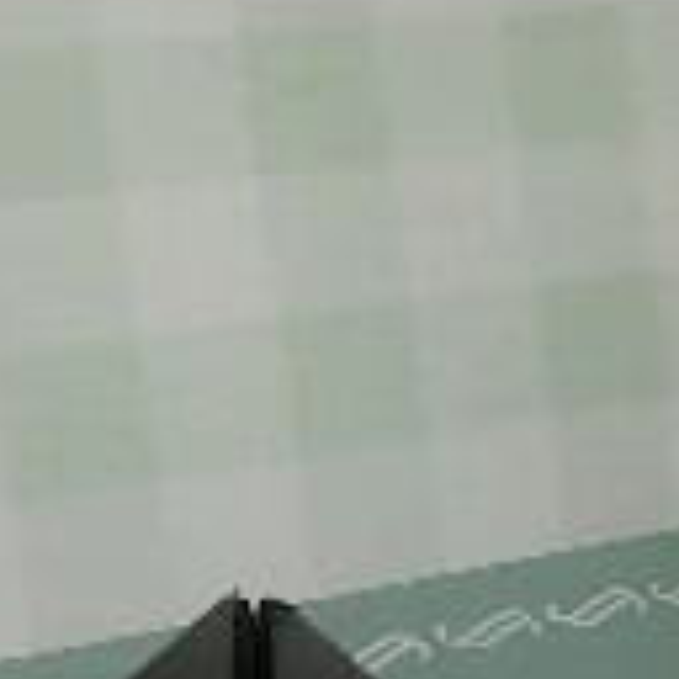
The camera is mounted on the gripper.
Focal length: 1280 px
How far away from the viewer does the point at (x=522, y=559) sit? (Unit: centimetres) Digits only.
37.3
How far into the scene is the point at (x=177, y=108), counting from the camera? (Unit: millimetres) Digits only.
351
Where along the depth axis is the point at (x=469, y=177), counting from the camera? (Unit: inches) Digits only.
14.8
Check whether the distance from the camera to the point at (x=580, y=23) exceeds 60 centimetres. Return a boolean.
False
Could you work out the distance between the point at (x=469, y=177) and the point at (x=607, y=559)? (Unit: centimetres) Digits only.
12.0
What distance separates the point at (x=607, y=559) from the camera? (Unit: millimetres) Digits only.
381
